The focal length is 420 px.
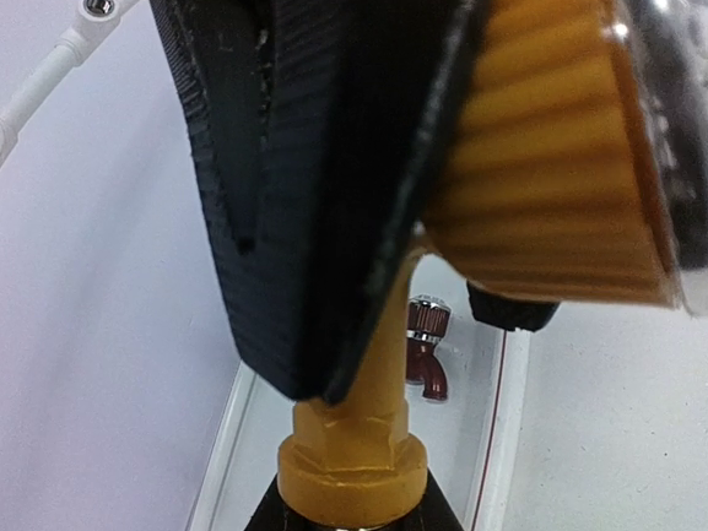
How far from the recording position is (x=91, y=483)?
1.502 ft

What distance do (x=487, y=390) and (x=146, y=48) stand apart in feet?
2.19

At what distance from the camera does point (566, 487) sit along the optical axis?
214mm

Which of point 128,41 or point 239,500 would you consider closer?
point 239,500

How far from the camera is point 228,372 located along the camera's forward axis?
619 mm

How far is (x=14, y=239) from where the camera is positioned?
42.6 cm

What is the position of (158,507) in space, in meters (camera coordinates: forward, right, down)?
(0.515, -0.295, 0.368)

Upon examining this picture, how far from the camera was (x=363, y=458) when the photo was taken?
0.206 feet

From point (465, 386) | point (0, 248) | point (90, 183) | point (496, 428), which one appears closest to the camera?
point (496, 428)

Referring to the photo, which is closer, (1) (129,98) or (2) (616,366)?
(2) (616,366)

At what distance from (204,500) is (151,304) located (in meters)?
0.29

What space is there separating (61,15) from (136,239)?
38.6 centimetres

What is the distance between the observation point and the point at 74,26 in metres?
0.25

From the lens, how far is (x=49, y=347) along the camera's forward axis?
448mm

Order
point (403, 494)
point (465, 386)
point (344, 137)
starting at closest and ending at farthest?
point (344, 137) → point (403, 494) → point (465, 386)

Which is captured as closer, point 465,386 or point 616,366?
point 616,366

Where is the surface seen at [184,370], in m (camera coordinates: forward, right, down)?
(0.572, -0.250, 0.157)

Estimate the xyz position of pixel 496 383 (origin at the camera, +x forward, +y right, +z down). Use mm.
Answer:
(294, 107, 89)

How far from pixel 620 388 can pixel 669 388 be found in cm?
3.3

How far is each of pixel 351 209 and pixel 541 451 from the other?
27.3 cm

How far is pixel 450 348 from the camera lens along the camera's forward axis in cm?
34.2

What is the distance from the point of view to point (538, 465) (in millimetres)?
237

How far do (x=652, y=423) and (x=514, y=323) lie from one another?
201 mm
